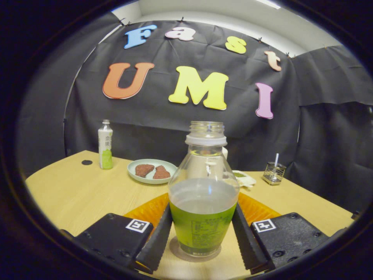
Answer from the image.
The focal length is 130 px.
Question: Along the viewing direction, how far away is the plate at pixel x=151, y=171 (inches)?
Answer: approximately 19.5 in

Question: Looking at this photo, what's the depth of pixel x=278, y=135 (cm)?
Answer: approximately 72.6 cm

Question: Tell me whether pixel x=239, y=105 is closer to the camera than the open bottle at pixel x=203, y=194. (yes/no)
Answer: no

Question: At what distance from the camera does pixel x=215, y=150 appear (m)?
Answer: approximately 0.095 m

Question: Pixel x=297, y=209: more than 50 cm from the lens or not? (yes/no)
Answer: no

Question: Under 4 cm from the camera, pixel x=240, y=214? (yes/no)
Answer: no

